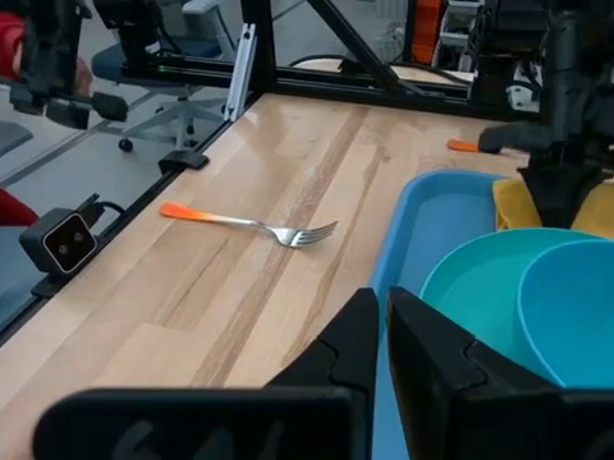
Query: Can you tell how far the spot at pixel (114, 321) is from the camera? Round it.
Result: 36 cm
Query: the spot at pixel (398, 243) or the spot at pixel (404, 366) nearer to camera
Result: The spot at pixel (404, 366)
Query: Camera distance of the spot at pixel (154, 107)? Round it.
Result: 266 cm
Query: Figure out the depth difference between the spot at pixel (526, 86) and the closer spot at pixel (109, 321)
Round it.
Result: 22 cm
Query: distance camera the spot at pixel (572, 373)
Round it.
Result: 27 cm
